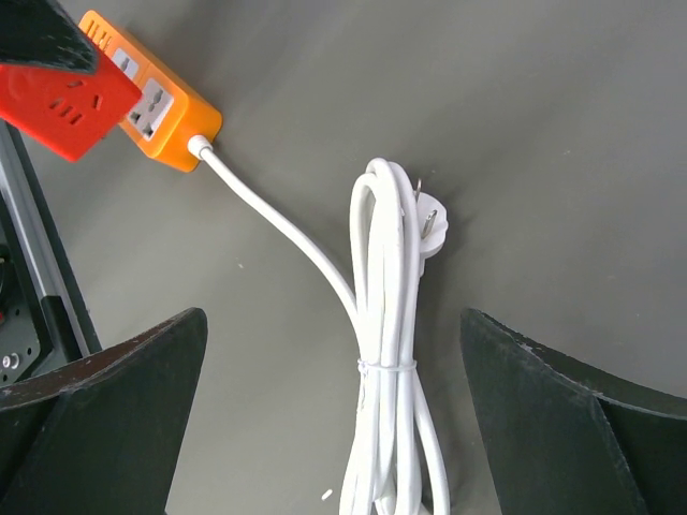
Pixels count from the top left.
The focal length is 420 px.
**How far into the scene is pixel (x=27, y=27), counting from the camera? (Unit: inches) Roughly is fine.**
around 7 in

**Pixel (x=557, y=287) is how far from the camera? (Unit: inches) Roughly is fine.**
around 7 in

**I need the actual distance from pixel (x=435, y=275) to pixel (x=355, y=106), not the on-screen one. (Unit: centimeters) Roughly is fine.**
around 11 cm

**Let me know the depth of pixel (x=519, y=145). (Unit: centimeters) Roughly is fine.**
around 20 cm

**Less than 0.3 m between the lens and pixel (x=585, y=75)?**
yes

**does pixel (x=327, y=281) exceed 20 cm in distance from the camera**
yes

